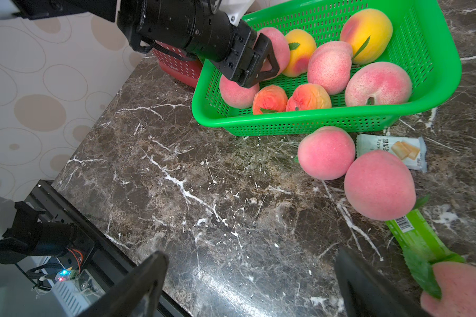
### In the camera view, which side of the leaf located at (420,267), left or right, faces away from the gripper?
right

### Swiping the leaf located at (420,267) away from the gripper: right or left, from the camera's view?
right

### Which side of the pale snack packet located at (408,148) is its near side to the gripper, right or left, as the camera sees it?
left

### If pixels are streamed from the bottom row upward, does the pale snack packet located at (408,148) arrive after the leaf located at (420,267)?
yes

